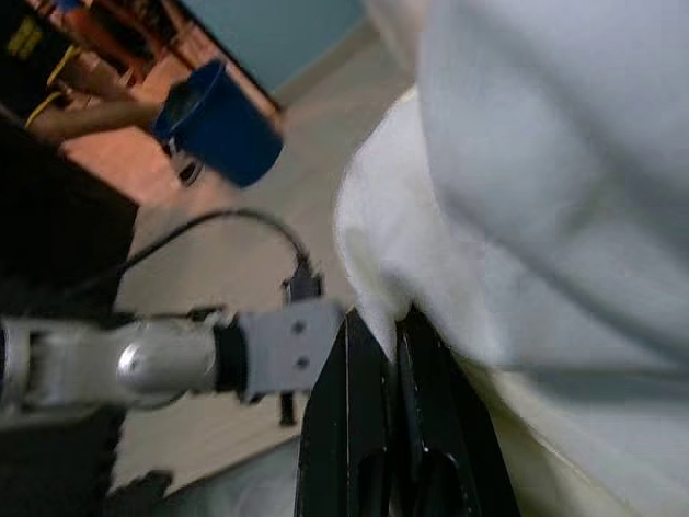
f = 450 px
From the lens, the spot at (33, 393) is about 247 millimetres away.
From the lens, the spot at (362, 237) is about 86 millimetres away.
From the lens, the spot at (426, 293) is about 78 millimetres away.
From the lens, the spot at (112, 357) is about 269 millimetres away.
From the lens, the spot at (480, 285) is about 75 millimetres away.
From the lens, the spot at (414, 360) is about 76 millimetres away.
